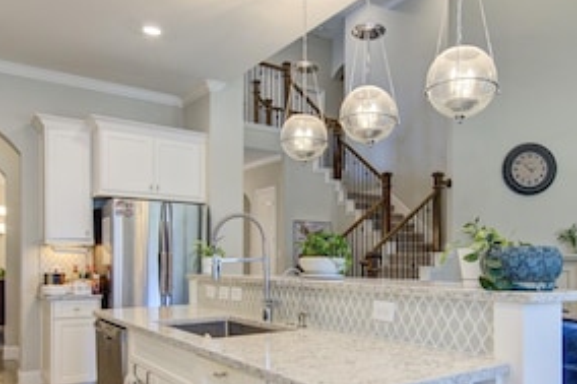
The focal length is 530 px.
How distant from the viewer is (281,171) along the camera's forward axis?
8.38m

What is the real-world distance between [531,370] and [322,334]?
0.97 meters

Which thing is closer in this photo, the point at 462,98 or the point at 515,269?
the point at 515,269

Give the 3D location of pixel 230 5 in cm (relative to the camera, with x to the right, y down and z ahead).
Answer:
(-39, -133, 416)

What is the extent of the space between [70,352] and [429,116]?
580 centimetres

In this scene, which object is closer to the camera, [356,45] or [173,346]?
[173,346]

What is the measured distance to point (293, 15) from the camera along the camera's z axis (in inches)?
168

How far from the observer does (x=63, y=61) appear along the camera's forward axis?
17.6 ft

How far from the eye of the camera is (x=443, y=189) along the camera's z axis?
7.41 meters

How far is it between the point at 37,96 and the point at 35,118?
0.33m

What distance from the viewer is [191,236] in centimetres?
557

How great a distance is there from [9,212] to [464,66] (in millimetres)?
5983

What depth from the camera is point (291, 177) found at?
329 inches

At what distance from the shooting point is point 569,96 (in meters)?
6.48

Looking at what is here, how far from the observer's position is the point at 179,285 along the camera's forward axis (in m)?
5.37

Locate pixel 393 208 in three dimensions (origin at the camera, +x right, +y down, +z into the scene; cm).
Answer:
(169, 29, 832)

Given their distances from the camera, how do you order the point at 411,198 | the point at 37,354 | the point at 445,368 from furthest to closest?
the point at 411,198 → the point at 37,354 → the point at 445,368

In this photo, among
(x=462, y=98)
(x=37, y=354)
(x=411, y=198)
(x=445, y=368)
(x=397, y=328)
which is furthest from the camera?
(x=411, y=198)

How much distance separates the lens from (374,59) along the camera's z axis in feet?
28.4

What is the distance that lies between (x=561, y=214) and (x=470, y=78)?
4.58 metres

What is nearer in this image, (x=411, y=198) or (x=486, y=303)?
(x=486, y=303)

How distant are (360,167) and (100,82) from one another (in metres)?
4.40

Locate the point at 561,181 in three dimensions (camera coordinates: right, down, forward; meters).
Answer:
(3.42, -0.11, 6.38)
